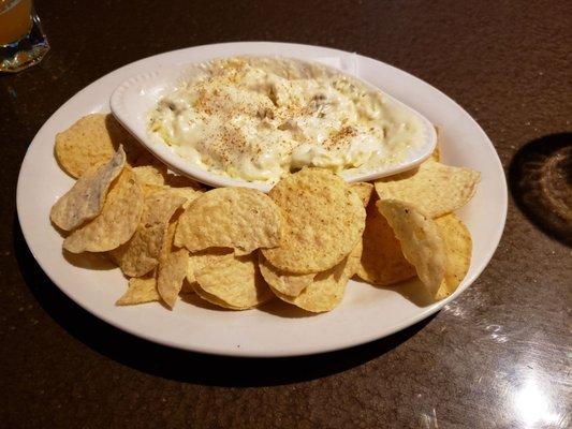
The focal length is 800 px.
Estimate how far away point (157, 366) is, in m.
0.47
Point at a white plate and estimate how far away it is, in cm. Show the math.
Position in the image: (266, 321)
Edges: (26, 239), (502, 213)
Size in the image = √((502 − 26)² + (239 − 213)²) = 477 px
Actual size ≈ 28.4 cm
Depth = focal length × actual size ÷ size in the image = 800 × 28.4 ÷ 477 = 47.6 cm
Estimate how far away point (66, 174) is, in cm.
53.9
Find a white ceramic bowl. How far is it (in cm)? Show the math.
Position in the image: (174, 74)
Edges: (113, 109), (435, 145)
Size in the image = √((435 − 113)² + (145 − 109)²) = 324 px
Actual size ≈ 22.1 cm
Depth = focal length × actual size ÷ size in the image = 800 × 22.1 ÷ 324 = 54.6 cm
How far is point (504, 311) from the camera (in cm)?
50.1
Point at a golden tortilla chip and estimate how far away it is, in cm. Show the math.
Position in the image: (230, 221)
Edges: (178, 225), (280, 218)
Size in the image = √((280 − 178)² + (225 − 218)²) = 102 px
Actual size ≈ 6.1 cm
Depth = focal length × actual size ÷ size in the image = 800 × 6.1 ÷ 102 = 47.8 cm
